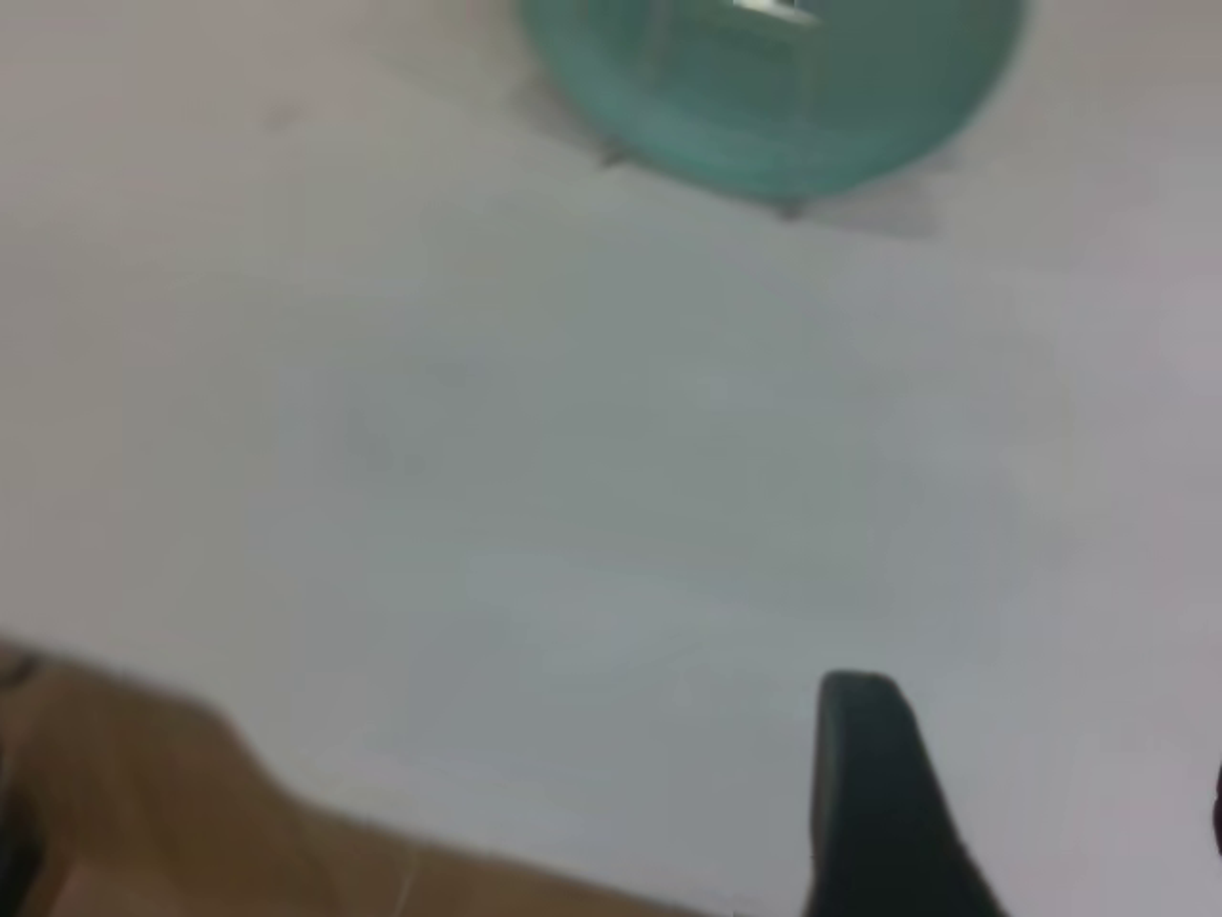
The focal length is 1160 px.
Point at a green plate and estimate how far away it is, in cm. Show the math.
Location: (739, 100)
Edges: (571, 100), (982, 100)
Size in the image = 982 − 571 = 411 px
Actual size ≈ 17.6 cm
Depth = focal length × actual size / size in the image = 1160 × 17.6 / 411 = 49.7 cm
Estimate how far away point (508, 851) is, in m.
0.40
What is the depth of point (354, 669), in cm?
42.0
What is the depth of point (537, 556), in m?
0.44
